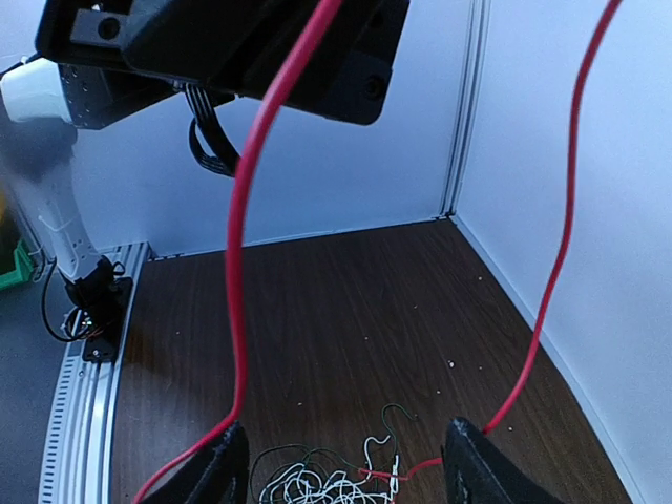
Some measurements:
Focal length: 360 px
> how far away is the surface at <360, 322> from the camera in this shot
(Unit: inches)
22.9 in
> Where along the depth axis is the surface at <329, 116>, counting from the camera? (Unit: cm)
8.9 cm
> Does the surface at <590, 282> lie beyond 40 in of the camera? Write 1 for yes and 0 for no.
0
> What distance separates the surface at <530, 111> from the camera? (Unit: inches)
20.6 in
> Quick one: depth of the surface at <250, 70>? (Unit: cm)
6.8 cm
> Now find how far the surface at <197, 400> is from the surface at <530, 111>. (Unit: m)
0.707 m
